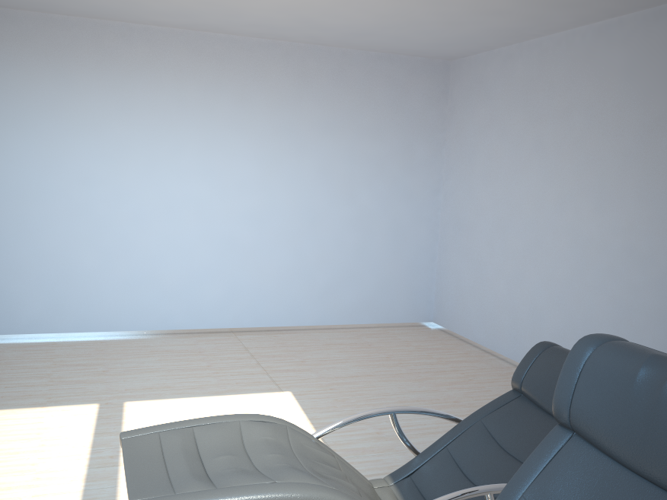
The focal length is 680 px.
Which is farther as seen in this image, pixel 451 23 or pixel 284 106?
pixel 284 106

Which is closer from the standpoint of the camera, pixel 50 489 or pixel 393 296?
pixel 50 489

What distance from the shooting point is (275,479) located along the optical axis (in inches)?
84.0

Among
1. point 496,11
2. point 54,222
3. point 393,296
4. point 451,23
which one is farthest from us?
point 393,296

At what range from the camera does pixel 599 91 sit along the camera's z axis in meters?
5.25

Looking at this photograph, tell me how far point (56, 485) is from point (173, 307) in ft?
10.7

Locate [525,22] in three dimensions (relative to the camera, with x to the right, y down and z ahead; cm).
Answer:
(153, -181, 541)

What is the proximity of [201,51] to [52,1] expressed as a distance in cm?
140

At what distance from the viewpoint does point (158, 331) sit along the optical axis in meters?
6.65

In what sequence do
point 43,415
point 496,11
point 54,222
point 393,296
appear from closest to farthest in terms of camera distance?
1. point 43,415
2. point 496,11
3. point 54,222
4. point 393,296

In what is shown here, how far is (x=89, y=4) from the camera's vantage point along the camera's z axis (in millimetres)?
5524

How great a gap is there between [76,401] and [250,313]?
8.12 ft

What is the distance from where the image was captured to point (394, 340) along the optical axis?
6.91m

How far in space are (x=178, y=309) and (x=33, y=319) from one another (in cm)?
132

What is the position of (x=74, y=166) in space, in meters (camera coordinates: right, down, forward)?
(-2.38, -0.77, 6.19)

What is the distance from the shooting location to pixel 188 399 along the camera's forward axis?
15.9ft

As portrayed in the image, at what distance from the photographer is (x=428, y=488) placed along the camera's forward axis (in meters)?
2.80

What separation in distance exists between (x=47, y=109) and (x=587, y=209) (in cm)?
472

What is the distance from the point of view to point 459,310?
23.5 ft

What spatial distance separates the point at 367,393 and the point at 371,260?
2.35 meters

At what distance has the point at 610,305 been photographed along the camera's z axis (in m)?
5.11

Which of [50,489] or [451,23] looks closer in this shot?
[50,489]

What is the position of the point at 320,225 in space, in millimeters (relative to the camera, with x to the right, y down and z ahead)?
(-132, -255, 7088)
